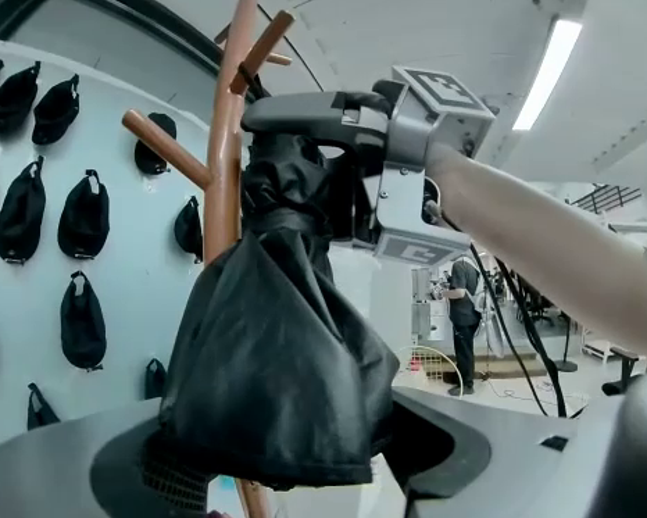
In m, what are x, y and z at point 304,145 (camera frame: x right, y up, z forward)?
(-0.012, 0.080, 0.140)

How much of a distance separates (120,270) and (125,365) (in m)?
0.31

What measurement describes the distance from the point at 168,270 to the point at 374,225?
79.2 centimetres

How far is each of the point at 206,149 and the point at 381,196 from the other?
1046 millimetres

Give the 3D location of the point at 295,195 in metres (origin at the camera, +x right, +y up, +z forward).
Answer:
(-0.017, 0.039, 0.126)

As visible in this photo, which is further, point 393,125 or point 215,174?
point 215,174

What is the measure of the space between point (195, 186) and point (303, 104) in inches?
34.34

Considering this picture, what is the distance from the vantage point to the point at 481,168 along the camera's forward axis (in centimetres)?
12.9

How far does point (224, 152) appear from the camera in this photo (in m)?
0.16

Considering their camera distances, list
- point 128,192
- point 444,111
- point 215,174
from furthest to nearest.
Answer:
point 128,192, point 215,174, point 444,111

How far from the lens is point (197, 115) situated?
0.82m

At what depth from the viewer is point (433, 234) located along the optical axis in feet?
0.38

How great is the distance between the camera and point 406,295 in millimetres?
1863

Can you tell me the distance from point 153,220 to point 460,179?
850 mm

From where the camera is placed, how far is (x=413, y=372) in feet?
5.16

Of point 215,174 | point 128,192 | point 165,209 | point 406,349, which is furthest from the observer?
point 406,349

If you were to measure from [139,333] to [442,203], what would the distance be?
82.7 cm

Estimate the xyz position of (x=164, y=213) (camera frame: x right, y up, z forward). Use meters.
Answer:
(-0.582, 0.186, 0.658)

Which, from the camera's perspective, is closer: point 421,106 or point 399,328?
point 421,106

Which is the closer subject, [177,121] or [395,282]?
[177,121]

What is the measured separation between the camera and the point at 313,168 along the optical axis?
0.436ft

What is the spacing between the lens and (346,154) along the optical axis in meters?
0.16

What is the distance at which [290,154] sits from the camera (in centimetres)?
13.1
